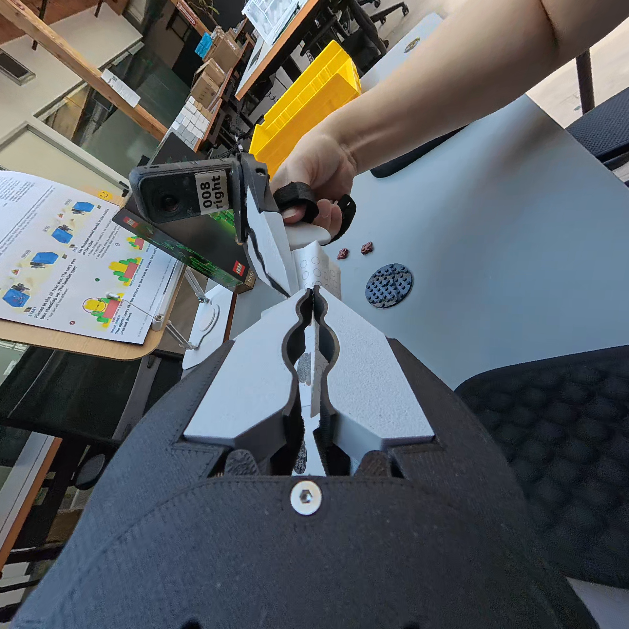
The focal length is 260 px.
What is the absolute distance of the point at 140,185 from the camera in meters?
0.212

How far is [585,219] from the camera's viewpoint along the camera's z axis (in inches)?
9.17

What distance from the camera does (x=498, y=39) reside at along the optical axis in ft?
0.762

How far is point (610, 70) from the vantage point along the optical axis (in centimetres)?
100.2

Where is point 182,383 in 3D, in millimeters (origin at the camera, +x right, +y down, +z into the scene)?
(-40, 21, 80)

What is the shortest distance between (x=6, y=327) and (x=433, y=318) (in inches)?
22.47

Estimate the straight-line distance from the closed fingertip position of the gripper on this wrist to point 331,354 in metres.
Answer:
0.061

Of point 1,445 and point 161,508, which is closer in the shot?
point 161,508

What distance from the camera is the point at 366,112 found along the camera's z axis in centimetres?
25.0

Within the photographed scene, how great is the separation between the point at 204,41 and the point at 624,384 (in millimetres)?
7059

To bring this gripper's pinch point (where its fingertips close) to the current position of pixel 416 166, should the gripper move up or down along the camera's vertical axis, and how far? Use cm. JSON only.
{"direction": "up", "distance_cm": 21.2}

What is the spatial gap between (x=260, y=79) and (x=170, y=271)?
1.691 meters

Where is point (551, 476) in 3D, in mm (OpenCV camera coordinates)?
(154, 105, 171)

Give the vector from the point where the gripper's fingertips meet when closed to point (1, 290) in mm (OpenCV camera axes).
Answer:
(-456, -21, 231)

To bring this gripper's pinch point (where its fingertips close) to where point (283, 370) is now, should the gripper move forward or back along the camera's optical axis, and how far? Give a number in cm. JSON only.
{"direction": "back", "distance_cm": 6.9}

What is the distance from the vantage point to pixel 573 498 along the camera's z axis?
16.1 centimetres

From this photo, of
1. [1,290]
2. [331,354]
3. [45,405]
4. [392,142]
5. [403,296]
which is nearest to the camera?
[331,354]

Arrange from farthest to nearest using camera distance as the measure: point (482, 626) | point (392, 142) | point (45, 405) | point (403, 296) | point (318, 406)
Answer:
point (45, 405) → point (403, 296) → point (392, 142) → point (318, 406) → point (482, 626)

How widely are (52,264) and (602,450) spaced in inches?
26.88

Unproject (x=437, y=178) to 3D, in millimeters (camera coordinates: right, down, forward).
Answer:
(170, -189, 366)

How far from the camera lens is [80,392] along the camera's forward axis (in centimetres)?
100.6

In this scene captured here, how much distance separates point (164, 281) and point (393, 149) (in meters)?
0.453

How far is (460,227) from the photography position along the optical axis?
1.020ft

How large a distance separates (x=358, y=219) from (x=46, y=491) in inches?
70.36

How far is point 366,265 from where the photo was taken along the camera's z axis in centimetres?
38.5

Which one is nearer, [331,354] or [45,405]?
[331,354]

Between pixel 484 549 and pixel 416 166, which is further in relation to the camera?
pixel 416 166
